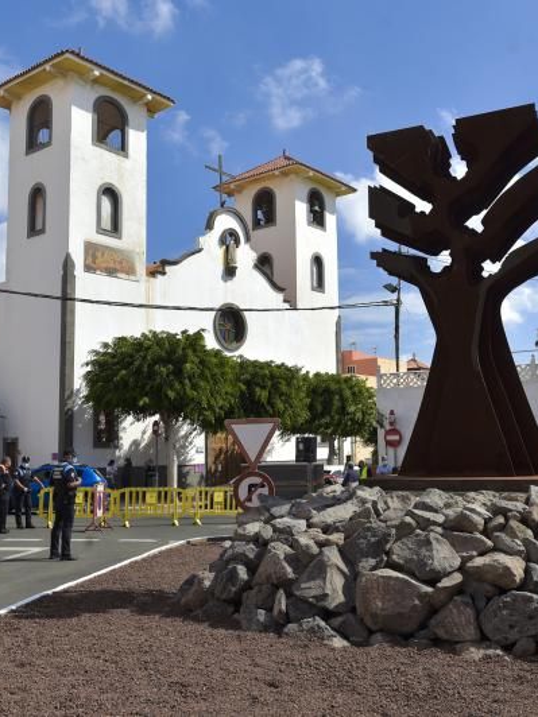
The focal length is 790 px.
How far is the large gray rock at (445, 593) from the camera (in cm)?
626.6
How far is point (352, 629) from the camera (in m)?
6.395
